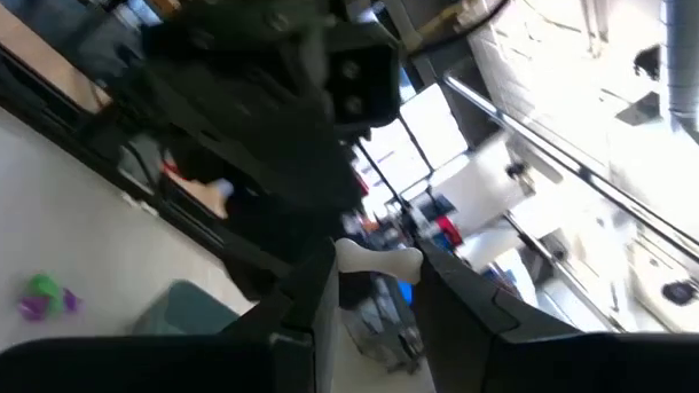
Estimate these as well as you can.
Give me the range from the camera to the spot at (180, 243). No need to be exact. About 0.5m from the camera.
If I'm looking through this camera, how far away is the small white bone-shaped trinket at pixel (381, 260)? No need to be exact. I'd estimate 0.1m.
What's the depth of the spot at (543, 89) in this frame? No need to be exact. Looks like 3.9m.
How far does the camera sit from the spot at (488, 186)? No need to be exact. Estimated at 4.8m.
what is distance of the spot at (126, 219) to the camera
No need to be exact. Depth: 0.5m.
